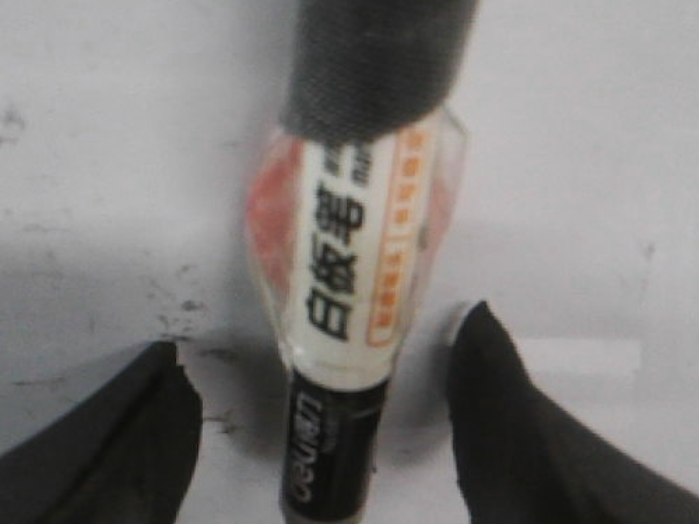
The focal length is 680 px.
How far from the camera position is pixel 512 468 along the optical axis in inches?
3.76

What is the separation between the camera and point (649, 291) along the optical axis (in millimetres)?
121

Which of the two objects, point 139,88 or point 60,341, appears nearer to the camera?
point 139,88

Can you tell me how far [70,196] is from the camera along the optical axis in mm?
108

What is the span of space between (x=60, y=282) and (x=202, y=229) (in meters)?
0.027

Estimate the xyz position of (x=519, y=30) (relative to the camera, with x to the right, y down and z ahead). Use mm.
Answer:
(24, -32, 96)

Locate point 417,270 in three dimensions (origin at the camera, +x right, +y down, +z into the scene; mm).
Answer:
(9, 1, 94)

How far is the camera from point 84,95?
0.325ft

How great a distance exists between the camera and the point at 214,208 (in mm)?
110

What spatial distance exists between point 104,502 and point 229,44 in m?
0.063

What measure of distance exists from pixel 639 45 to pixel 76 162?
0.279 ft

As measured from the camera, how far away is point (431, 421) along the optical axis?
0.135m

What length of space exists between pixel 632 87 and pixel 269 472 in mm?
98

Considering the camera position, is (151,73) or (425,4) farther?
(151,73)

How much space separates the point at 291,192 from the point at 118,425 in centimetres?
3.9

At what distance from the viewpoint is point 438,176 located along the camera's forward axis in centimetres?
10.4

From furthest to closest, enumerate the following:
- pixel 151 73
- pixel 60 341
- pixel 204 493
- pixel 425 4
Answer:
1. pixel 204 493
2. pixel 60 341
3. pixel 151 73
4. pixel 425 4

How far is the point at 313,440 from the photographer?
0.339 ft

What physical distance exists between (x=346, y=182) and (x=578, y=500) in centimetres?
4.4

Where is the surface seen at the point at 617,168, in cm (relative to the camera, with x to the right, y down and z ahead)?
(4.2, -1.5, 10.8)

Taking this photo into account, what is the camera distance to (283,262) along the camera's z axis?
3.66 inches

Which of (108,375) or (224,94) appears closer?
(224,94)

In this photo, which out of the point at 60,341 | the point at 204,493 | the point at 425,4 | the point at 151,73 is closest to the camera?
the point at 425,4
